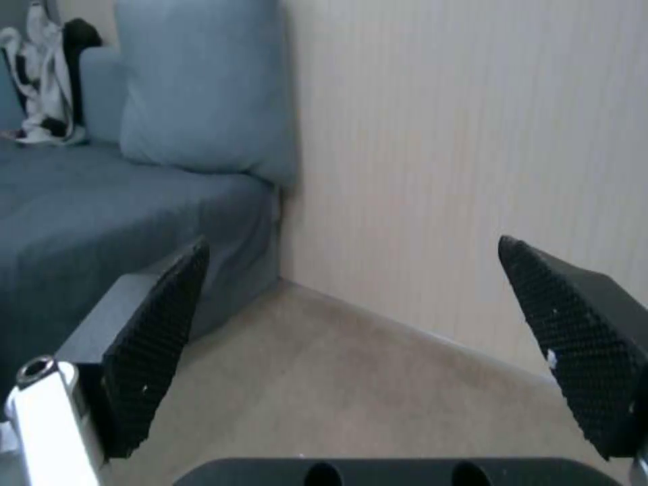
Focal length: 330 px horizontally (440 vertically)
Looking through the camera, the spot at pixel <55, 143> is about 130.7 cm away.
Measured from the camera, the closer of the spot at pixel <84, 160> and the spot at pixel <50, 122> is the spot at pixel <84, 160>.
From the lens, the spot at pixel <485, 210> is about 72.7 cm away.
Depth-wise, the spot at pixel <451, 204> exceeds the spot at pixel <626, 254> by 16.2 cm.
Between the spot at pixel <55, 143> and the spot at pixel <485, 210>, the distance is 156.0 cm.
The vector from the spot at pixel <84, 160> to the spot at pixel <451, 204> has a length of 111.3 cm.
